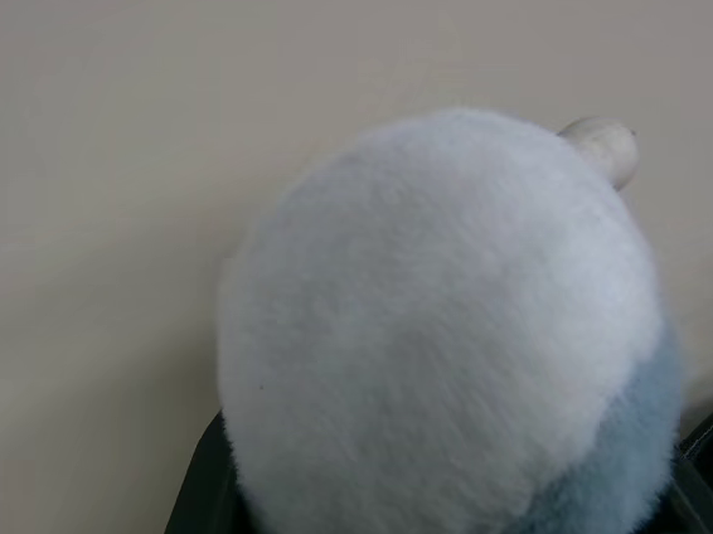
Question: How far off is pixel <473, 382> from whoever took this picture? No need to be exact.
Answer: approximately 6 cm

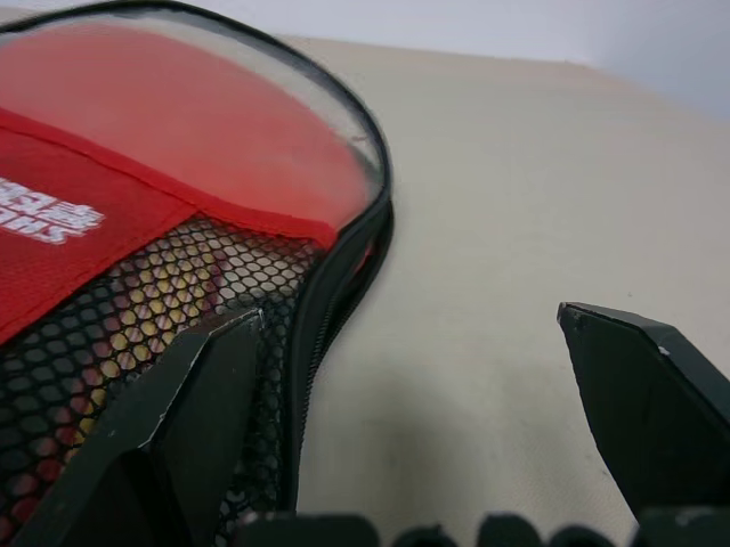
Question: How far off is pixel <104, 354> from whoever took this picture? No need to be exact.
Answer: approximately 10 cm

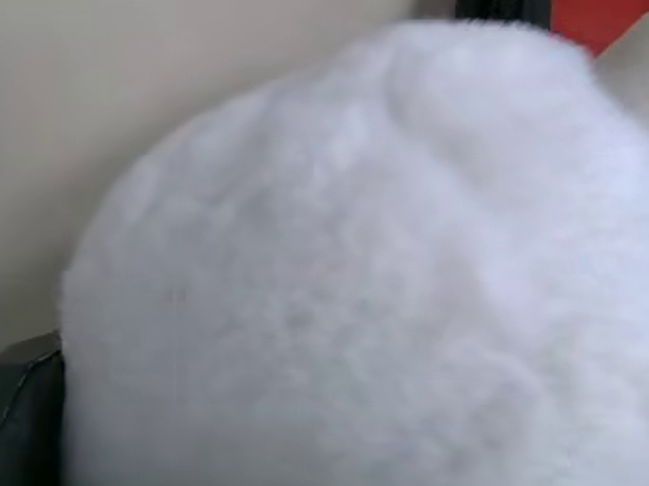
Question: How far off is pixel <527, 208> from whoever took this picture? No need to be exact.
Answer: approximately 7 cm

